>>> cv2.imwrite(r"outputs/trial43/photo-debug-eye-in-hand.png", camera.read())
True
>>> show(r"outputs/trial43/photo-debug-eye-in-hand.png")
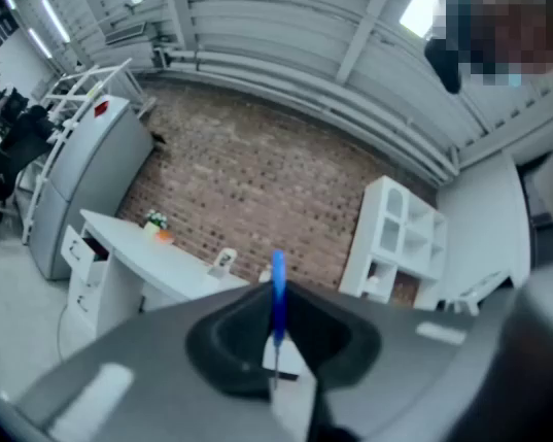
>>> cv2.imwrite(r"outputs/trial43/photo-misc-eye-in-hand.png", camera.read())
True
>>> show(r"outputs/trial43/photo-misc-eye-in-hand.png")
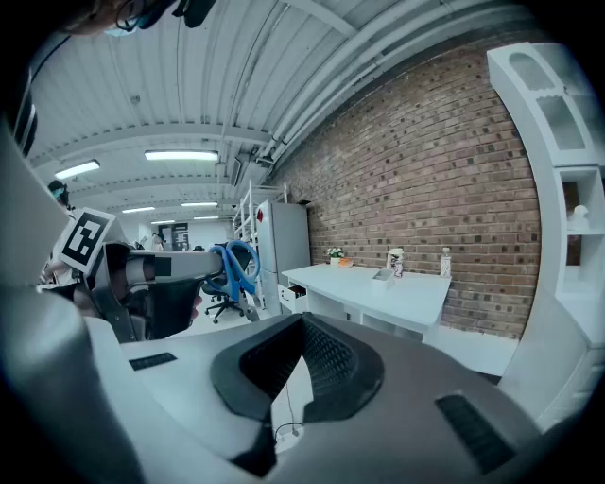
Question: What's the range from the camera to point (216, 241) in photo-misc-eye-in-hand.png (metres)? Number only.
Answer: 4.39

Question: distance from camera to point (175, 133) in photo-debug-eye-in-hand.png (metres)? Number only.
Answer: 1.28

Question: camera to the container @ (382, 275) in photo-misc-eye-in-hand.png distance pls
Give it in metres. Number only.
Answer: 0.75

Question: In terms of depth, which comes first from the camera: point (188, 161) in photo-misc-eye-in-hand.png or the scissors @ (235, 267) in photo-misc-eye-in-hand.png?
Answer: scissors @ (235, 267) in photo-misc-eye-in-hand.png

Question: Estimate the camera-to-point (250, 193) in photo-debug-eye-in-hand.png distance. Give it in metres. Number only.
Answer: 1.28

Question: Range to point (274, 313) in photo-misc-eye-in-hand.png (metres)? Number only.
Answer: 1.76

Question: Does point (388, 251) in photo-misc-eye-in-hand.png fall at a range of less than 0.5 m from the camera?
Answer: No

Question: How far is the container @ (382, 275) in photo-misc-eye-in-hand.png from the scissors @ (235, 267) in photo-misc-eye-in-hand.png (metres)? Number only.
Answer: 0.81

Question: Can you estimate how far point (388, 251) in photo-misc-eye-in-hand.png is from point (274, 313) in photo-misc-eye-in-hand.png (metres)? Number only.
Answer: 1.54

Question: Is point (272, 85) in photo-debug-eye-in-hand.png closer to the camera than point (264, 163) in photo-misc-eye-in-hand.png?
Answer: Yes

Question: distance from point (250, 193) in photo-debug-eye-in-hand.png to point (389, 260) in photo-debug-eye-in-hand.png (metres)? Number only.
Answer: 1.22

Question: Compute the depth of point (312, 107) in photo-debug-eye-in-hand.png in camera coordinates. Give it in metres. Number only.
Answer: 1.35

